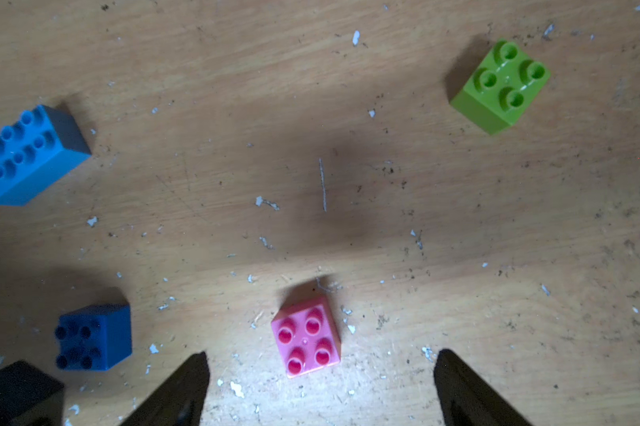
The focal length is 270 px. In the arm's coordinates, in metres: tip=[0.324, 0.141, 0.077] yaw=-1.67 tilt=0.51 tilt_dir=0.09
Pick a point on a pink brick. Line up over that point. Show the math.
Pink brick: pixel (303, 324)
Where the gripper would land: (324, 318)
Gap right in the picture ≈ -0.012 m
Gap up in the picture ≈ -0.003 m
Picture right, in the arm's axes = (cos(yaw), sin(yaw)) = (cos(-1.67), sin(-1.67)) = (-0.099, -0.995)
Picture up, in the arm's axes = (-sin(yaw), cos(yaw)) = (0.995, -0.099)
Move = gap right × picture right + gap up × picture up = -0.012 × (-0.099, -0.995) + (-0.003) × (0.995, -0.099) = (-0.002, 0.012) m
New position = tip + move = (0.324, 0.141) + (-0.002, 0.012) = (0.322, 0.153) m
Length of the move = √((-0.002)² + 0.012²) = 0.012 m
Lined up before moving (within 0.02 m)? 0.012 < 0.02, so yes
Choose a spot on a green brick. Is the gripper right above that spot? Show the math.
Green brick: pixel (500, 90)
Where the gripper would land: (324, 318)
Gap right in the picture ≈ 0.090 m
Gap up in the picture ≈ 0.114 m
Picture right, in the arm's axes = (cos(yaw), sin(yaw)) = (cos(-1.67), sin(-1.67)) = (-0.099, -0.995)
Picture up, in the arm's axes = (-sin(yaw), cos(yaw)) = (0.995, -0.099)
Move = gap right × picture right + gap up × picture up = 0.090 × (-0.099, -0.995) + 0.114 × (0.995, -0.099) = (0.105, -0.101) m
New position = tip + move = (0.324, 0.141) + (0.105, -0.101) = (0.429, 0.040) m
Length of the move = √(0.105² + (-0.101)²) = 0.146 m
Lined up (within 0.02 m)? 0.146 ≥ 0.02, so no
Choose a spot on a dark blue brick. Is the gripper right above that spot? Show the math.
Dark blue brick: pixel (92, 333)
Where the gripper would land: (324, 318)
Gap right in the picture ≈ -0.139 m
Gap up in the picture ≈ -0.014 m
Picture right, in the arm's axes = (cos(yaw), sin(yaw)) = (cos(-1.67), sin(-1.67)) = (-0.099, -0.995)
Picture up, in the arm's axes = (-sin(yaw), cos(yaw)) = (0.995, -0.099)
Move = gap right × picture right + gap up × picture up = -0.139 × (-0.099, -0.995) + (-0.014) × (0.995, -0.099) = (0.000, 0.140) m
New position = tip + move = (0.324, 0.141) + (0.000, 0.140) = (0.324, 0.281) m
Length of the move = √(0.000² + 0.140²) = 0.140 m
Lined up (within 0.02 m)? 0.140 ≥ 0.02, so no
